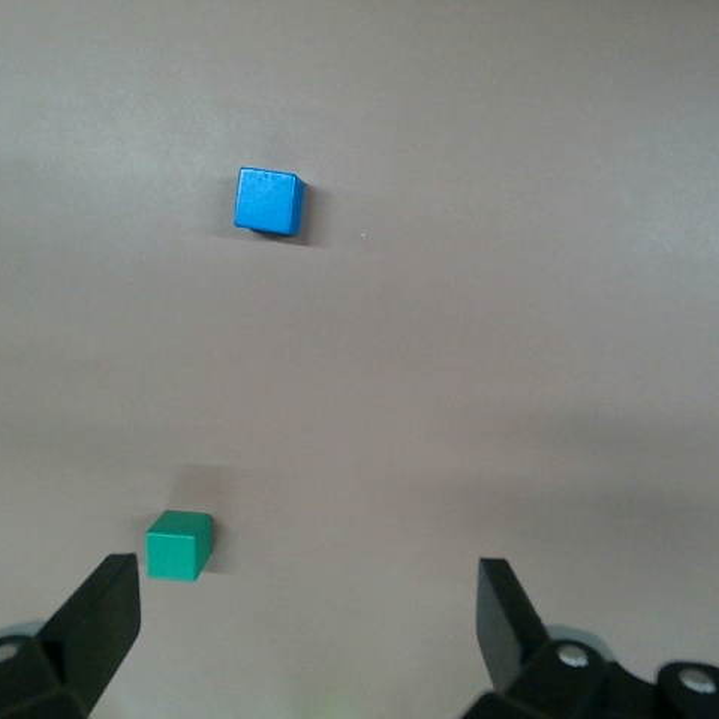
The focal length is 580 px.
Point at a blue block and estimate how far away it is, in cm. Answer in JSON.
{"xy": [267, 195], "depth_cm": 48.7}
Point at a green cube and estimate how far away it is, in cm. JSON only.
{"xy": [180, 535], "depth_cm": 55.3}
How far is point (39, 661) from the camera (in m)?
0.11
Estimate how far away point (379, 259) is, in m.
0.54
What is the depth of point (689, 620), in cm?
59.2
